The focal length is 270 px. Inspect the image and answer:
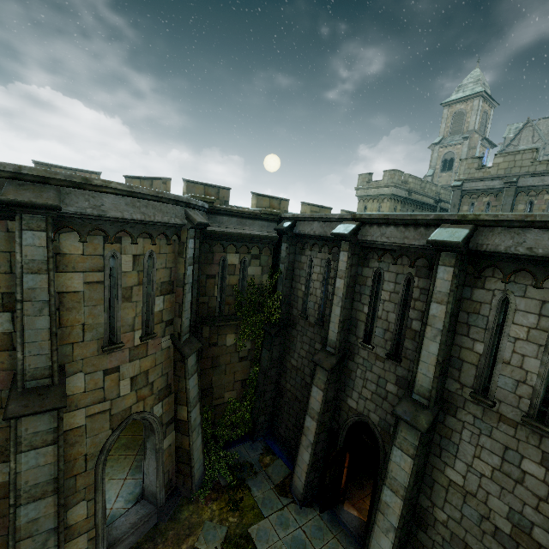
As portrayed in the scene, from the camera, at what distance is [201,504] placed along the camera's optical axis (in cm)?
960

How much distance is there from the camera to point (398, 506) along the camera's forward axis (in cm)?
704

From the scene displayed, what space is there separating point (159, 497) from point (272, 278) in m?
9.05

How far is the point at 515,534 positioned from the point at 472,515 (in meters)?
0.80

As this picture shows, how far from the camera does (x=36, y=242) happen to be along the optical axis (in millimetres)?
5703

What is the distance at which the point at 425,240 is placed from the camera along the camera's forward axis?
23.6 ft

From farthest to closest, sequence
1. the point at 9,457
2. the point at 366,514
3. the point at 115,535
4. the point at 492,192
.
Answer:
the point at 492,192, the point at 366,514, the point at 115,535, the point at 9,457

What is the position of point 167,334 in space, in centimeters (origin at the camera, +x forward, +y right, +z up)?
(896, -349, -195)

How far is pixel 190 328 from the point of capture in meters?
9.74

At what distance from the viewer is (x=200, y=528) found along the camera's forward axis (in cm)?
893

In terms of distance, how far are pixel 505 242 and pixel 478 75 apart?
167ft

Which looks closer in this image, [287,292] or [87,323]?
[87,323]

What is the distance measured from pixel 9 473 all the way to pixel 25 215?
5.46m

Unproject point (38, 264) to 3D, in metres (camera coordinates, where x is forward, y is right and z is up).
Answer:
(5.79, -4.98, 0.21)

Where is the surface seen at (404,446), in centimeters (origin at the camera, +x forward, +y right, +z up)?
(707, 335, -443)

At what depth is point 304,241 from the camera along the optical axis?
11469 mm

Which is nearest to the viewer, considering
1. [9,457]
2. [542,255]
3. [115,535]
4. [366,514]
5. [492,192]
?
[542,255]

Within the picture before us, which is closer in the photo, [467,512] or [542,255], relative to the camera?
[542,255]

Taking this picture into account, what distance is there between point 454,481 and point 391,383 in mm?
2506

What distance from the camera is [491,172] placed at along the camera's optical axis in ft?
61.7

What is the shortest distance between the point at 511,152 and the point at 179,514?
1028 inches

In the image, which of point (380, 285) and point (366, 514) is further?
point (366, 514)

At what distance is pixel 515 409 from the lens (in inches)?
232
